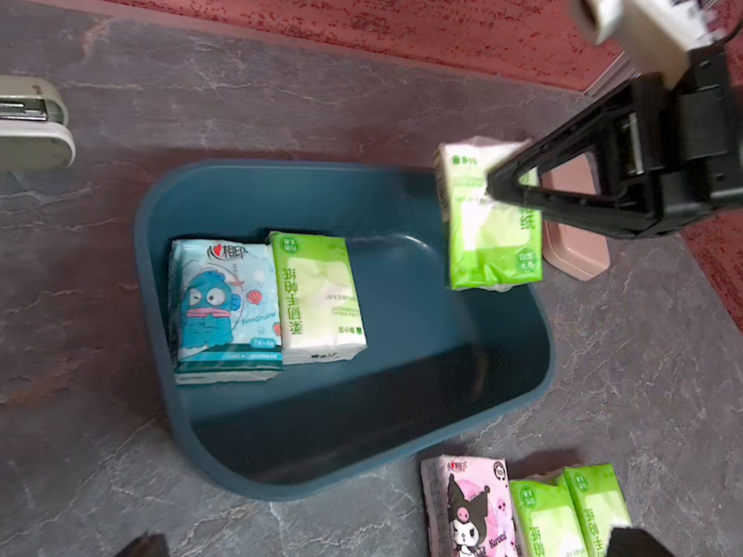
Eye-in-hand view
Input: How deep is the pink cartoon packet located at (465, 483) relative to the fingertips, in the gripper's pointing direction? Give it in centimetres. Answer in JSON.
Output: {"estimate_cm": 13.5}
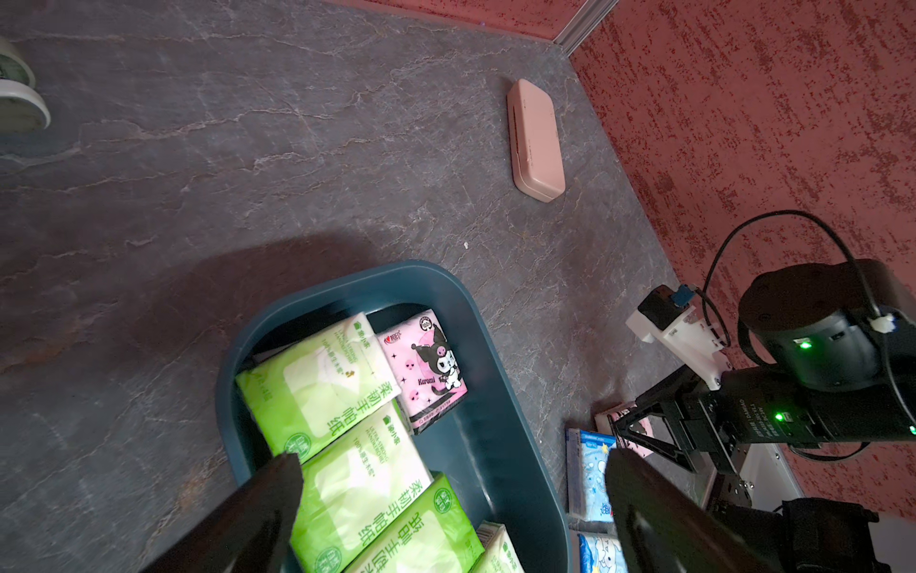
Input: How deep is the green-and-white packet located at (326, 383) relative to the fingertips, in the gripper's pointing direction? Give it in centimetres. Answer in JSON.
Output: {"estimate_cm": 7.3}
